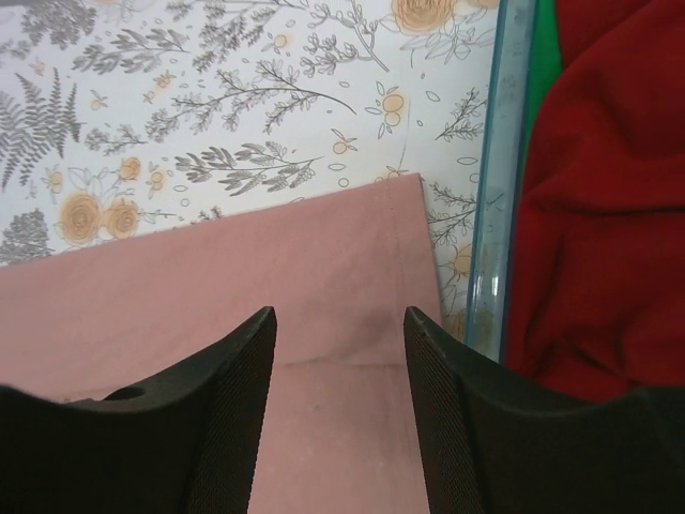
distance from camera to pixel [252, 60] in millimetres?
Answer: 290 millimetres
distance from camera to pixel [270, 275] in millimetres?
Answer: 274 millimetres
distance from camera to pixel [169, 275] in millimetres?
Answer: 296 millimetres
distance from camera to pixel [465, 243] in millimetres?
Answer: 241 millimetres
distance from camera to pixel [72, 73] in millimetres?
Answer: 337 millimetres
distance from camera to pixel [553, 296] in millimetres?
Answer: 158 millimetres
